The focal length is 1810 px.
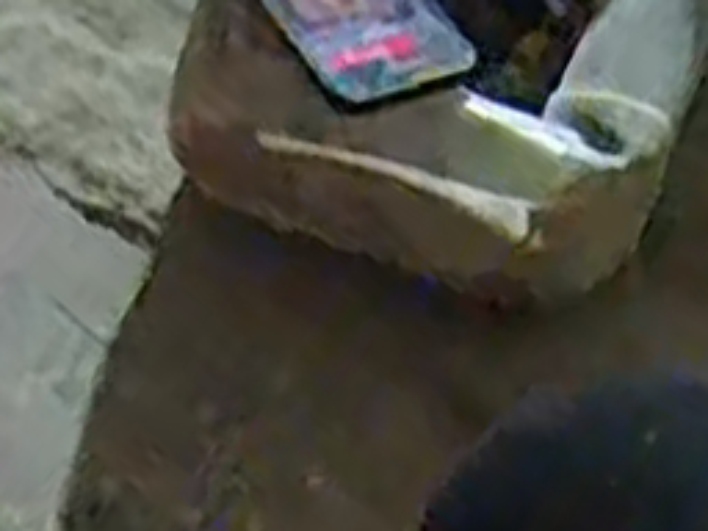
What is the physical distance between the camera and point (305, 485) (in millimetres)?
859

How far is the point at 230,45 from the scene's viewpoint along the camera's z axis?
2.632 ft

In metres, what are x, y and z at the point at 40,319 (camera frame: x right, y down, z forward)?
(-0.155, 0.027, 0.892)

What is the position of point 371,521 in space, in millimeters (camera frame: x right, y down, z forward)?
(8, 120, 857)

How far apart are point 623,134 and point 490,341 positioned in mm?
148

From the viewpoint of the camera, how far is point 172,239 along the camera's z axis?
917 millimetres

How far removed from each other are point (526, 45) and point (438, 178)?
0.205 meters

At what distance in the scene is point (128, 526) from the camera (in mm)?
842

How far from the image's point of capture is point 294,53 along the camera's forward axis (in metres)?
0.775

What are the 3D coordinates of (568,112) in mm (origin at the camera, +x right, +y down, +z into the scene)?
(94, -68, 799)

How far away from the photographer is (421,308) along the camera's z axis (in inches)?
35.13

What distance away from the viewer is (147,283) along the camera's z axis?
3.006 ft

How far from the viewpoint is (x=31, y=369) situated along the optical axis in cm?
88.1

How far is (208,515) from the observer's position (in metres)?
0.844
